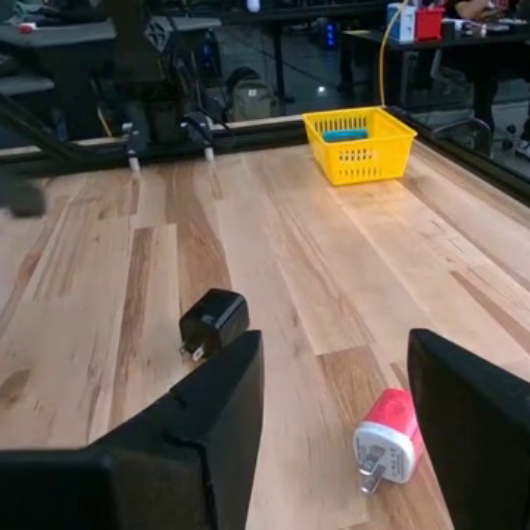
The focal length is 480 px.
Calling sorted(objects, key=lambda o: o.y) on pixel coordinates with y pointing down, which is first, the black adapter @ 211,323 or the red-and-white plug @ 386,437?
the black adapter
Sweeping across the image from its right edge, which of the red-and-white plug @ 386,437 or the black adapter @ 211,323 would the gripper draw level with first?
the red-and-white plug
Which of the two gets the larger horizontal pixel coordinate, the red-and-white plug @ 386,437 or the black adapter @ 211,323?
the red-and-white plug
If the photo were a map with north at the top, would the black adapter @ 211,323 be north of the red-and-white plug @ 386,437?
yes
